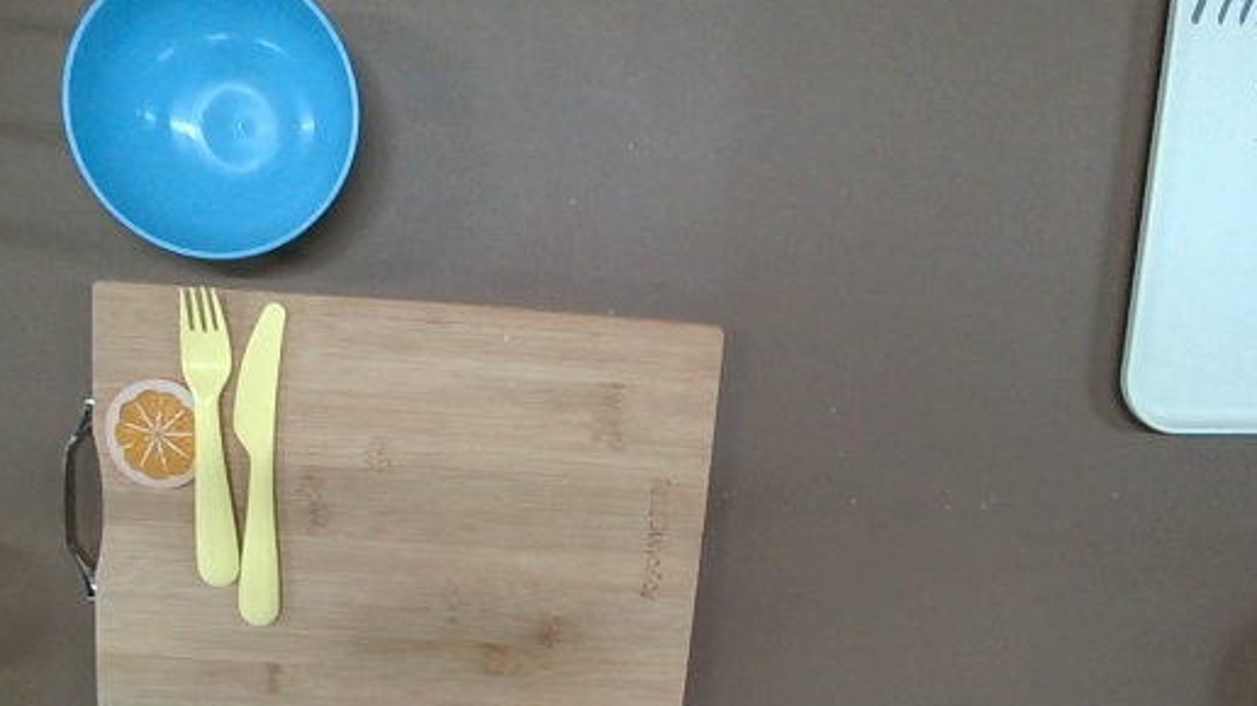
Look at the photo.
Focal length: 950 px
Operator: Please work out how wide the orange seen at (152, 412) is. Answer in millimetres. Roughly is fine.
Robot: 46 mm
Operator: How far away does the yellow fork sit from the point where this was shot (millimetres)? Roughly is fine.
Robot: 484 mm
Operator: How far is the yellow fork seen at (208, 342) from the cutting board seen at (493, 468) (millimetres)? Roughly is fine.
Robot: 161 mm
Operator: What's the distance from my viewpoint to the orange seen at (152, 412) (millimetres)? Roughly is fine.
Robot: 490 mm
